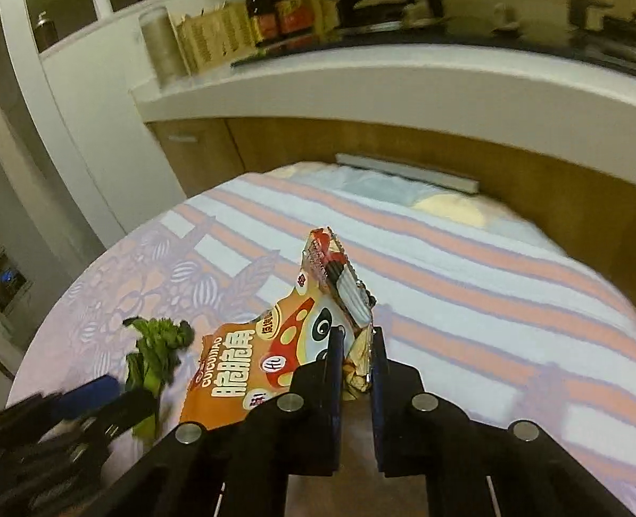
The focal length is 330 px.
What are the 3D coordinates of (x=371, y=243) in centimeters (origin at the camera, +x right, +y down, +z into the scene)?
(3.7, -1.0, 22.3)

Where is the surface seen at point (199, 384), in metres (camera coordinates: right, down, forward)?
(-0.056, 0.058, 0.138)

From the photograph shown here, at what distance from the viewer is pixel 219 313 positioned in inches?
8.75

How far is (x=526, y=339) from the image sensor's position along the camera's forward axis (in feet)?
0.458

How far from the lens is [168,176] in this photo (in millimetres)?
779

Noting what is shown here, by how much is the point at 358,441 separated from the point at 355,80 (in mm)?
246

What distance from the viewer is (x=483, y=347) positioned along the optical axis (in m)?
0.147

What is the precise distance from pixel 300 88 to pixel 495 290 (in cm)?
24.2

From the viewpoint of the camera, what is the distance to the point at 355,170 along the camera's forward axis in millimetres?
300

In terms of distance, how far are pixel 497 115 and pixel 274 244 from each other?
0.611 ft

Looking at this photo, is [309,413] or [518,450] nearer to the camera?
[518,450]

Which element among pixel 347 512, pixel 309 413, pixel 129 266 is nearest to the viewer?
pixel 309 413

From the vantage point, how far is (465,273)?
18.2cm

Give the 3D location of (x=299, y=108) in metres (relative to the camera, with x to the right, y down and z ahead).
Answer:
(-0.021, -0.147, 0.300)

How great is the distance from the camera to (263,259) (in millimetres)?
247

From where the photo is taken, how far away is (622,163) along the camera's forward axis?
12.3 cm

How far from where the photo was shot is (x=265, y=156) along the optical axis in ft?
1.408

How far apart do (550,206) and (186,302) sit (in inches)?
11.23

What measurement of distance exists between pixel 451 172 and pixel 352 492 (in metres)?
0.233

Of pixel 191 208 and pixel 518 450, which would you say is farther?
pixel 191 208

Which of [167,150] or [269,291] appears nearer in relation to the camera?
[269,291]

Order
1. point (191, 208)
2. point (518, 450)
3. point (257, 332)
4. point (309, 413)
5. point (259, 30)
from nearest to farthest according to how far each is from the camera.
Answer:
point (518, 450)
point (309, 413)
point (257, 332)
point (191, 208)
point (259, 30)

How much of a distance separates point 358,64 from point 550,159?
15.9 cm
